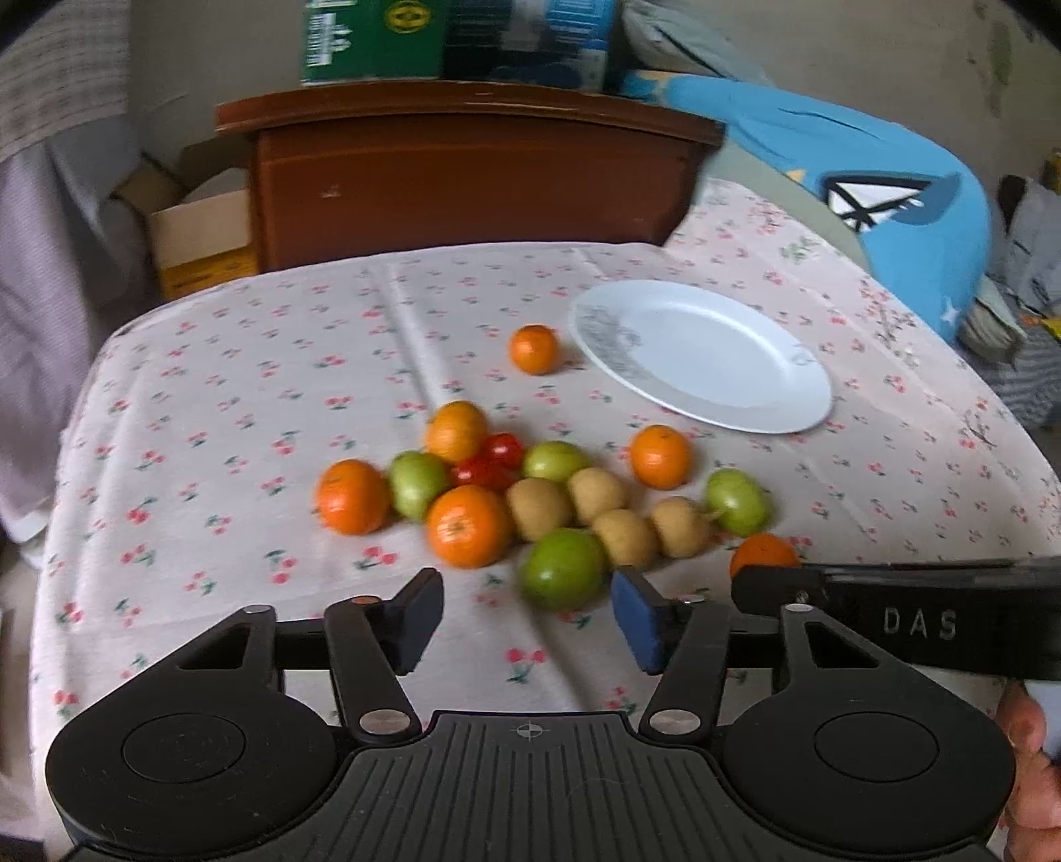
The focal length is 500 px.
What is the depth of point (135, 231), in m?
0.36
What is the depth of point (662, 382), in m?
0.30
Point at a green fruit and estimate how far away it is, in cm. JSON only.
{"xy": [564, 566], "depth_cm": 17.5}
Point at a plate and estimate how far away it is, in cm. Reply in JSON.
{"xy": [697, 351], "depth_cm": 34.4}
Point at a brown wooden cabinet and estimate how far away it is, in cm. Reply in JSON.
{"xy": [463, 178], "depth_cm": 38.6}
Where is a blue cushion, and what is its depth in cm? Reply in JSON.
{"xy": [882, 193], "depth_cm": 28.2}
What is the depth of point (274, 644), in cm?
7.9
